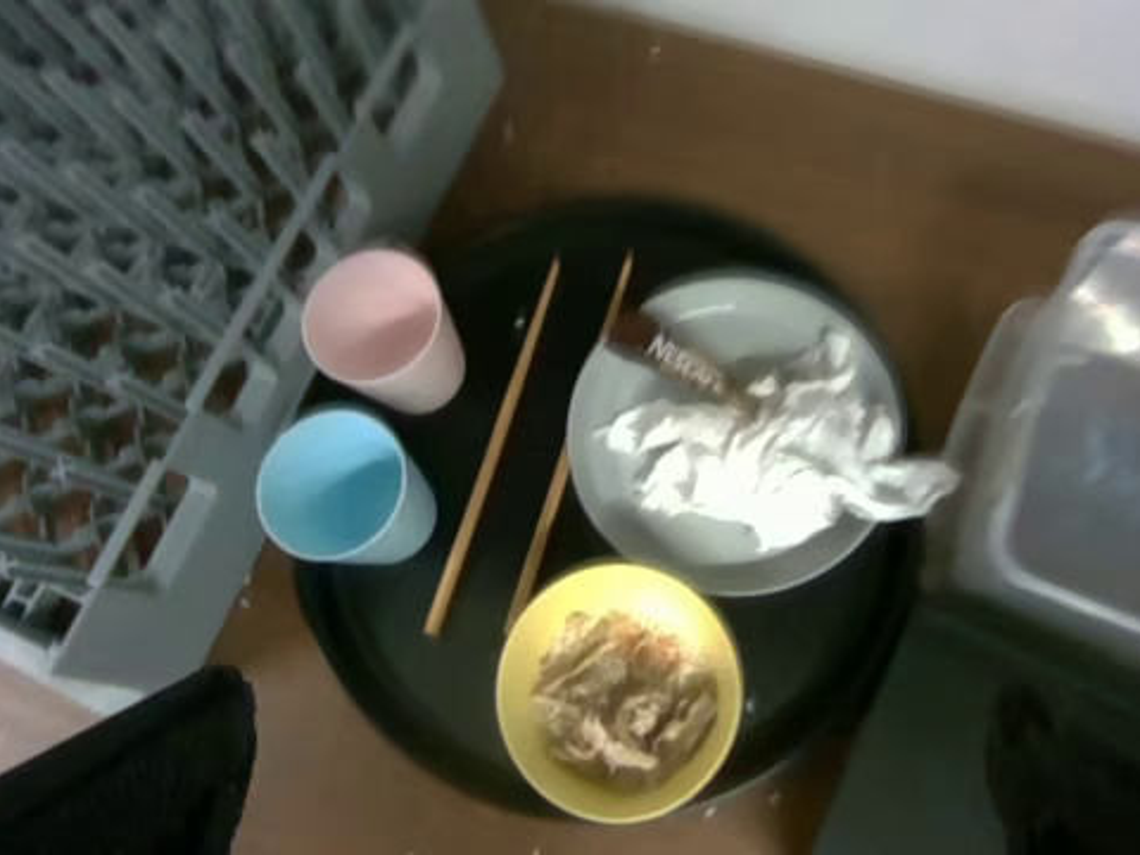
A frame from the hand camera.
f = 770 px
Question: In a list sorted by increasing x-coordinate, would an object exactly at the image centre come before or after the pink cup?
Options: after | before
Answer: after

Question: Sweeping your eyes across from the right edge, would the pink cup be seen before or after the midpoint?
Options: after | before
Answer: after

